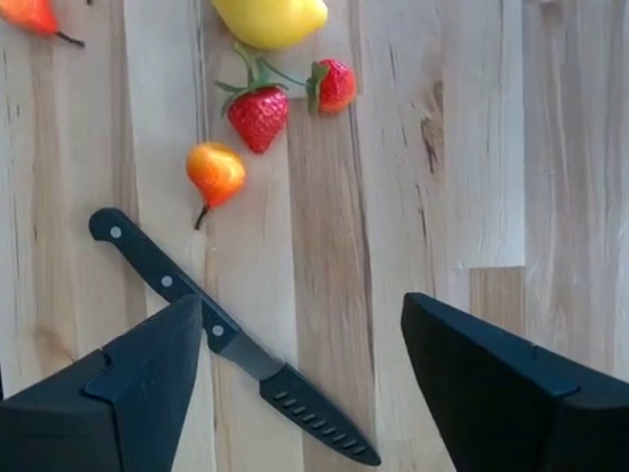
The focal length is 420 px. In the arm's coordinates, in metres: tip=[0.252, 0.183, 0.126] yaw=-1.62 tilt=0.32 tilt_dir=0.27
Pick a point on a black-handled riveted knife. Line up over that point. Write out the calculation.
Black-handled riveted knife: pixel (291, 393)
Spot straight below the gripper: (313, 256)
Offset right in the image ≈ -0.011 m
Offset up in the image ≈ -0.078 m
Image right, in the arm's axes = (cos(yaw), sin(yaw)) = (cos(-1.62), sin(-1.62)) = (-0.049, -0.999)
Image up, in the arm's axes = (-sin(yaw), cos(yaw)) = (0.999, -0.049)
Move = offset right × image right + offset up × image up = -0.011 × (-0.049, -0.999) + (-0.078) × (0.999, -0.049) = (-0.077, 0.015) m
Target = tip + move = (0.252, 0.183) + (-0.077, 0.015) = (0.175, 0.198) m
Length of the move = √((-0.077)² + 0.015²) = 0.078 m
Lined up already (within 0.02 m)? 0.078 ≥ 0.02, so no
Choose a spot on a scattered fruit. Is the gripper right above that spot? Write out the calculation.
Scattered fruit: pixel (215, 168)
Spot straight below the gripper: (313, 256)
Offset right in the image ≈ -0.048 m
Offset up in the image ≈ 0.047 m
Image right, in the arm's axes = (cos(yaw), sin(yaw)) = (cos(-1.62), sin(-1.62)) = (-0.049, -0.999)
Image up, in the arm's axes = (-sin(yaw), cos(yaw)) = (0.999, -0.049)
Move = offset right × image right + offset up × image up = -0.048 × (-0.049, -0.999) + 0.047 × (0.999, -0.049) = (0.049, 0.046) m
Target = tip + move = (0.252, 0.183) + (0.049, 0.046) = (0.301, 0.229) m
Length of the move = √(0.049² + 0.046²) = 0.067 m
Lined up (within 0.02 m)? 0.067 ≥ 0.02, so no
